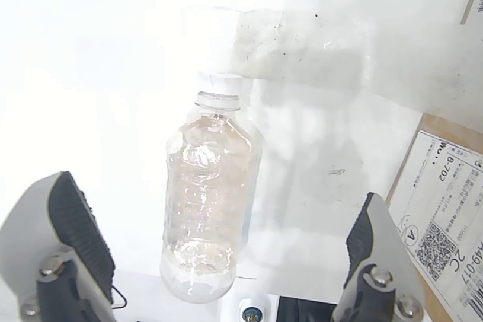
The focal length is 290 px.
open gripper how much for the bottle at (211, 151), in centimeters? To fit around the bottle at (211, 151), the fingers should spread 5.8cm.
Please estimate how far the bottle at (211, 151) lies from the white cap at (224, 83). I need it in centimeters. Taking depth into account, the bottle at (211, 151) and the white cap at (224, 83) are 4.3cm apart.
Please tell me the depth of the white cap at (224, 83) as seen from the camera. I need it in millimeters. The white cap at (224, 83) appears at a camera distance of 178mm.
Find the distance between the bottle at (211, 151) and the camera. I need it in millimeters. The bottle at (211, 151) is at a depth of 187mm.
